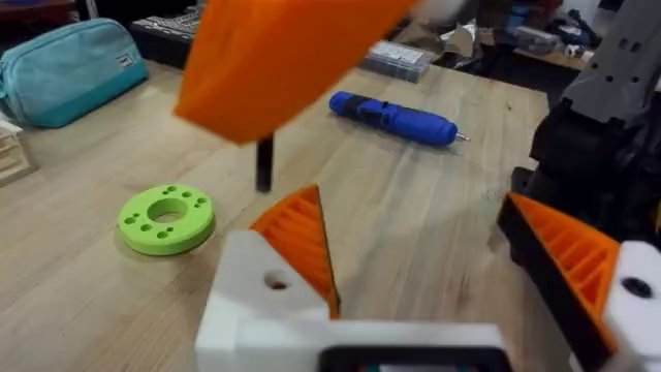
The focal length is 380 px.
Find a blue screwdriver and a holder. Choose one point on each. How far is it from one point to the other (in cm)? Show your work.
Blue screwdriver: at (392, 117), depth ≈ 57.0 cm
Holder: at (192, 221), depth ≈ 36.5 cm
Gap in the image plane ≈ 27.0 cm
Depth gap = 57.0 − 36.5 = 20.5 cm
Straight-line distance = √(gap in the image plane² + depth gap²) = √(27.0² + 20.5²) = 33.9 cm
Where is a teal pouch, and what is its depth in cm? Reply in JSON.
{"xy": [67, 62], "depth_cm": 50.8}
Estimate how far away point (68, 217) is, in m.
0.378
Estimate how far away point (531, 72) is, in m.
1.356
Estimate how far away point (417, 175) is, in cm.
51.5
